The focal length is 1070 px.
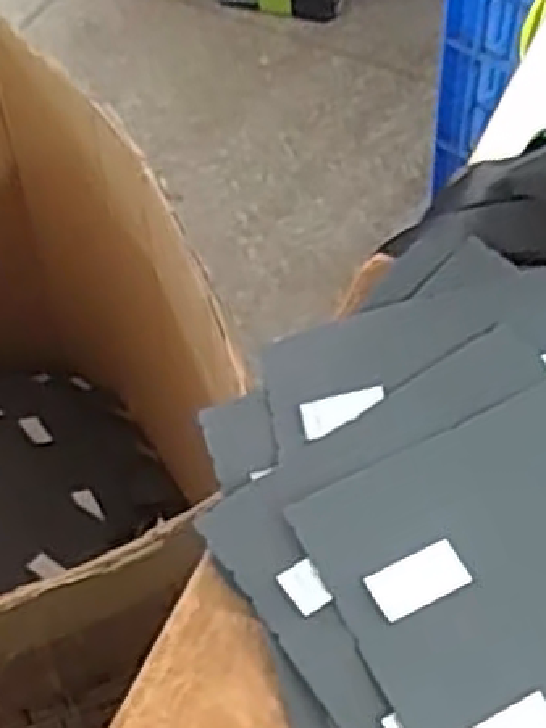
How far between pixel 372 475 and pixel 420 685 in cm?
8.9

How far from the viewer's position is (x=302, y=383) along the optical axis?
47.2cm

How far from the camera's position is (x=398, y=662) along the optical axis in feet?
1.275

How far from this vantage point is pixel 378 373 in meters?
0.466

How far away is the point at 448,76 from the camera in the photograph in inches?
47.51

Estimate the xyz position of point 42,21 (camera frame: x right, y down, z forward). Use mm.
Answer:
(-420, -631, 2080)

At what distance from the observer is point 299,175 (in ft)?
5.769

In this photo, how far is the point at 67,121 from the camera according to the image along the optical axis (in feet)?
3.531

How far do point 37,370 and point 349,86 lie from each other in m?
0.803

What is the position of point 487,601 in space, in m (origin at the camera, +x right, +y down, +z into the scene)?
(0.081, 0.090, 0.398)

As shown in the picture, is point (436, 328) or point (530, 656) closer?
point (530, 656)

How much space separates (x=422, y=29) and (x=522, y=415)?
152.3 centimetres

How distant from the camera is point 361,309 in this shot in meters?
0.495

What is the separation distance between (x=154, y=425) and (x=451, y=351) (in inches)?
36.84

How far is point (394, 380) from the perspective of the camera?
1.523ft

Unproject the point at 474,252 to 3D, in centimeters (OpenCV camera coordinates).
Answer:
(9.3, -5.1, 49.2)

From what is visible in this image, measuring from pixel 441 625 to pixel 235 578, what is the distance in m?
0.081

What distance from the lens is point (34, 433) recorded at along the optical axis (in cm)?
114.6

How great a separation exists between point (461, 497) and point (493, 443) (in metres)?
0.030
